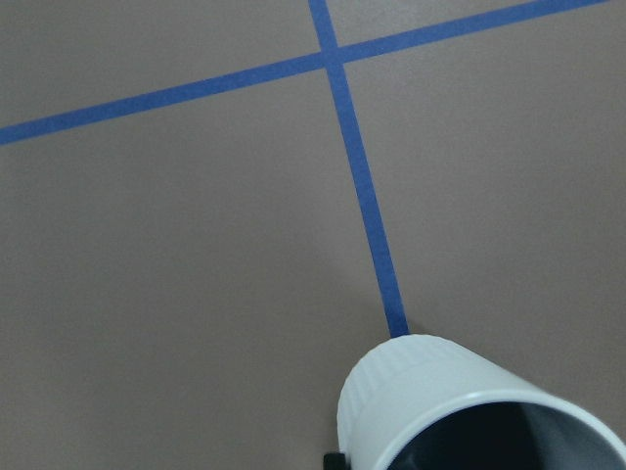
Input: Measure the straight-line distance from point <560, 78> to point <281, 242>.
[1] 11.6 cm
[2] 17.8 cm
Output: [2]
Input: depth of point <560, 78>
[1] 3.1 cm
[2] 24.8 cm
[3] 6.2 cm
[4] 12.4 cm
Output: [2]
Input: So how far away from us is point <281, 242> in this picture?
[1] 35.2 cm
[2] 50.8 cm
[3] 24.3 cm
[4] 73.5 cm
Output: [3]
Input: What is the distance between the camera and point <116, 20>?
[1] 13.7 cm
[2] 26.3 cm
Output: [2]
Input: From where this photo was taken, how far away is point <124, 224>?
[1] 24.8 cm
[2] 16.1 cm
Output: [1]
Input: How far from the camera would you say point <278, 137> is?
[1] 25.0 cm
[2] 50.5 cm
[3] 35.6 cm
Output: [1]
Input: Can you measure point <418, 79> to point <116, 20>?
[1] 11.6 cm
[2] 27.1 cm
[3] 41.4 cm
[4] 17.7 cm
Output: [4]
